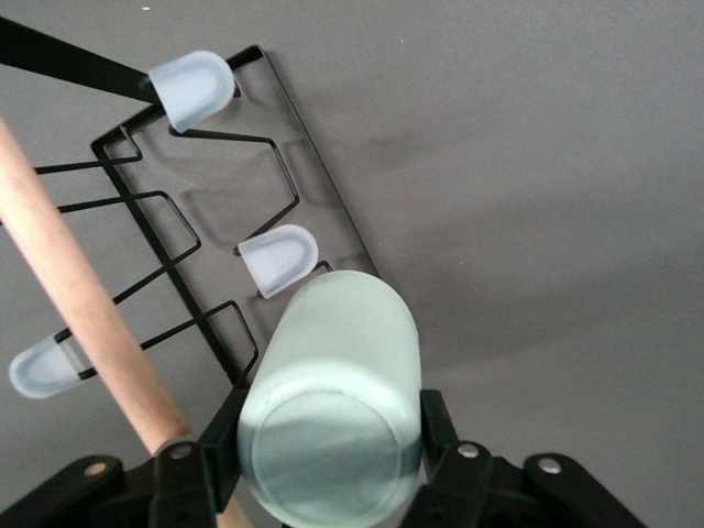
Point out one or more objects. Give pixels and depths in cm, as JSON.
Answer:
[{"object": "pale-blue-tipped prong", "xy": [277, 259], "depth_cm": 14.3}]

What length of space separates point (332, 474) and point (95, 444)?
0.986 feet

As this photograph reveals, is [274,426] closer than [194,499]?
No

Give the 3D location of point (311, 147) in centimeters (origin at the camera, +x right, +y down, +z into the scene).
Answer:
(-2.9, -7.8, 28.2)

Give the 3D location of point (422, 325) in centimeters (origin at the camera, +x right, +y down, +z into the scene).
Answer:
(4.9, 4.3, 30.8)

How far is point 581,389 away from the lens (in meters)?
0.318

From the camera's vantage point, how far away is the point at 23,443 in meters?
0.332

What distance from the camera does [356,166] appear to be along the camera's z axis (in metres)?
0.285

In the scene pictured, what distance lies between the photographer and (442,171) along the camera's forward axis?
285mm

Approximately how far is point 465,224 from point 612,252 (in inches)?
4.14

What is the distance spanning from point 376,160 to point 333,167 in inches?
1.15

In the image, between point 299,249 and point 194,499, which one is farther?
point 299,249

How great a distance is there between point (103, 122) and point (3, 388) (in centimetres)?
21.9

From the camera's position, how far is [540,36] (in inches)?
10.47

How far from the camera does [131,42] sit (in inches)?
10.63

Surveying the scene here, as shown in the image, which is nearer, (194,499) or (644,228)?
(194,499)

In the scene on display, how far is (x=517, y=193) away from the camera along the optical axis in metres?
0.287

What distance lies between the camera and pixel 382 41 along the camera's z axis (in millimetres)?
268
